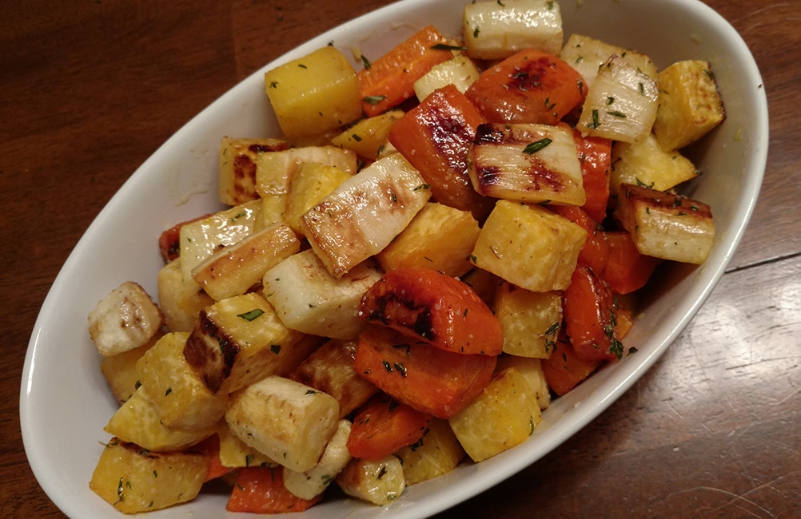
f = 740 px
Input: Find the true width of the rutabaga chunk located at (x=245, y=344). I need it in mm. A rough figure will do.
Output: 24mm
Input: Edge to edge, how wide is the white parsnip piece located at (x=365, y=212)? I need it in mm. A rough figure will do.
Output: 21mm
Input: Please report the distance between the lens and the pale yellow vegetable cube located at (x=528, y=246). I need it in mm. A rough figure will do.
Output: 192mm
